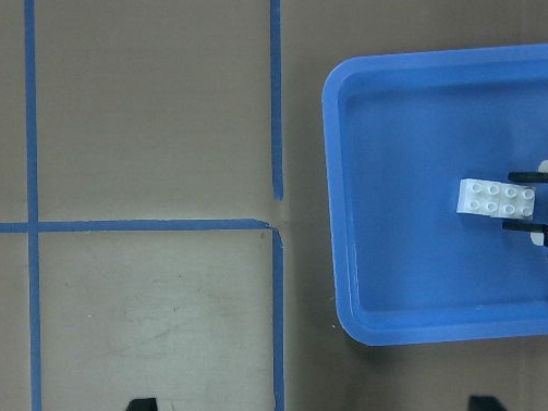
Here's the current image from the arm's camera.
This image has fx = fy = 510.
Q: Distance of the spot at pixel <68, 151> from the lens? Round it.
A: 48 centimeters
Q: Find the distance between the spot at pixel <67, 89> and the camera. Round it.
A: 48 centimeters
Q: I want to know how far the spot at pixel <11, 46> is from the camera. Round it.
A: 48 centimeters
Q: Distance of the tray at <415, 122> from the lens? Round it.
A: 47 centimeters
Q: Given 30 centimeters, is the spot at pixel <35, 361> nearer the camera than that? Return a boolean.
A: false
Q: depth of the spot at pixel <503, 24>
Round it.
A: 47 centimeters
Q: Would you say the spot at pixel <242, 301> lies more than 64 centimeters from where the camera is? Return a boolean.
A: false
Q: Guess how far the spot at pixel <46, 231> is from the lens. Round it.
A: 49 centimeters
